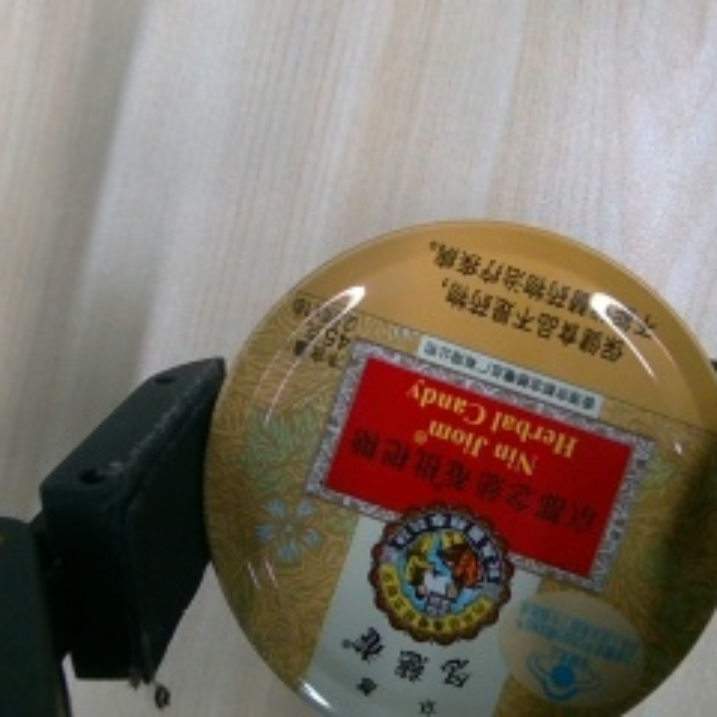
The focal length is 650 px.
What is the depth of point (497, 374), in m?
0.080
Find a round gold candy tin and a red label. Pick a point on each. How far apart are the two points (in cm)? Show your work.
Round gold candy tin: pixel (476, 488), depth ≈ 8.0 cm
Red label: pixel (437, 443), depth ≈ 8.0 cm
Gap in the image plane ≈ 0.7 cm
Depth gap = 8.0 − 8.0 = 0.0 cm
Total distance = √(gap in the image plane² + depth gap²) = √(0.7² + 0.0²) = 0.7 cm
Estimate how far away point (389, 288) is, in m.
0.080
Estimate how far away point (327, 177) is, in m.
0.140
